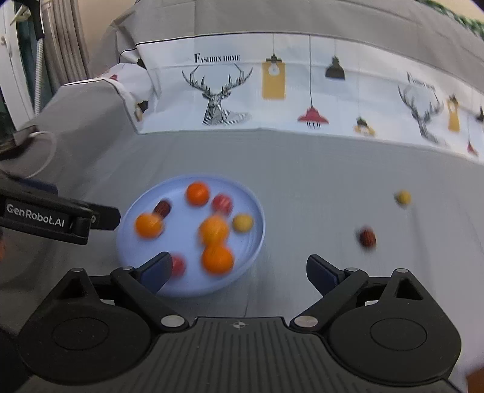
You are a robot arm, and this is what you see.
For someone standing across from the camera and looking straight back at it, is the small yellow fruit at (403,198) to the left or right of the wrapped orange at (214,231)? left
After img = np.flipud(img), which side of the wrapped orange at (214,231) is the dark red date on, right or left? right
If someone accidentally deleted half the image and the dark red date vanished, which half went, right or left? right
